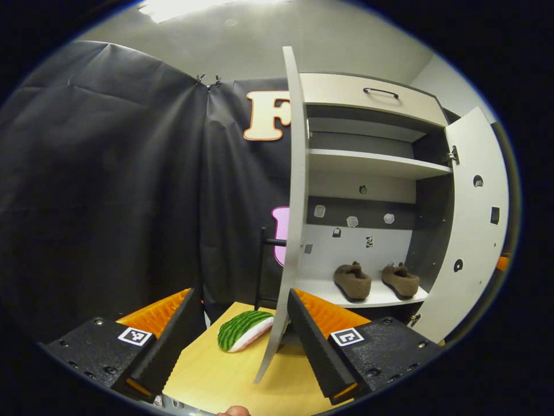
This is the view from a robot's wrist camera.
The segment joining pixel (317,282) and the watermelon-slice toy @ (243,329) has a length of 31cm.
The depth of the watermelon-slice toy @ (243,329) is 49cm.
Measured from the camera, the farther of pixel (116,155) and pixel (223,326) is pixel (223,326).
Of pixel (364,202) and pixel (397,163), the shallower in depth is pixel (397,163).
